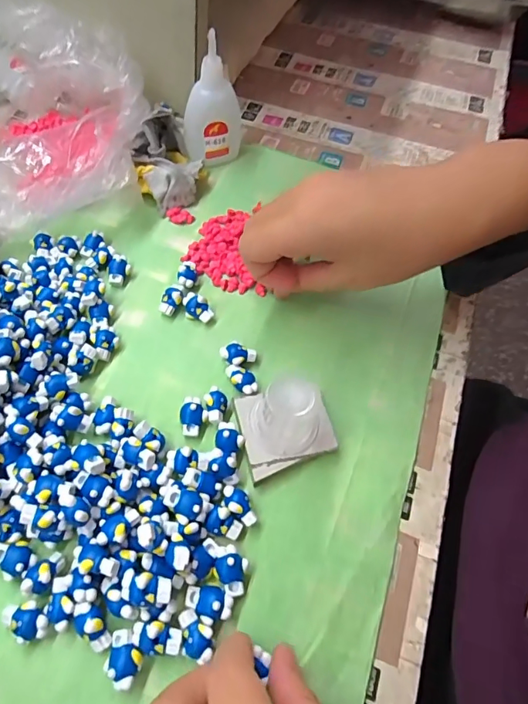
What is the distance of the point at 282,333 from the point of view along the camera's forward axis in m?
0.299

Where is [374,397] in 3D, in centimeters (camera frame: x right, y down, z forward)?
(6.3, 2.6, 28.5)

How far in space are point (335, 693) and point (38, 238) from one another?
31.0 centimetres

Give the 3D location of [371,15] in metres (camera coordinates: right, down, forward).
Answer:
(0.110, -0.359, 0.489)

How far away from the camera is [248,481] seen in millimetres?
250

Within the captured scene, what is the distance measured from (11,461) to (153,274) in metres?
0.153

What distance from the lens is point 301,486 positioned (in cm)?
25.1

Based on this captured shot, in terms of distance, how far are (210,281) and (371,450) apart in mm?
149

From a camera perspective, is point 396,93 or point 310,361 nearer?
point 310,361

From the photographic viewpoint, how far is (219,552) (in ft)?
0.736

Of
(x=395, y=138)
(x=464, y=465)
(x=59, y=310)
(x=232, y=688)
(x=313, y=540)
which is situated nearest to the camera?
(x=232, y=688)

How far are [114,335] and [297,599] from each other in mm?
175

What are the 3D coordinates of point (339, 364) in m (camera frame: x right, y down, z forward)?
(0.044, 0.007, 0.294)

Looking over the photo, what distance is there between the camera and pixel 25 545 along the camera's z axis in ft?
0.698

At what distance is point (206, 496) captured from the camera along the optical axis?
23.3 cm

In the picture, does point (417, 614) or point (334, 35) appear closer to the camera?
point (417, 614)

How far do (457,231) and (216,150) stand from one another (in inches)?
8.10

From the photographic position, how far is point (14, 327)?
246 mm

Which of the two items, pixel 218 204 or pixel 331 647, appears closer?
pixel 331 647

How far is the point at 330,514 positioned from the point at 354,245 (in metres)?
0.140

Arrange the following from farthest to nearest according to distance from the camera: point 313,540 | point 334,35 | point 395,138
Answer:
point 334,35 > point 395,138 > point 313,540

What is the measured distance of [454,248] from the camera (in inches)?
9.55

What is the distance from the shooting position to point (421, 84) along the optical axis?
17.23 inches
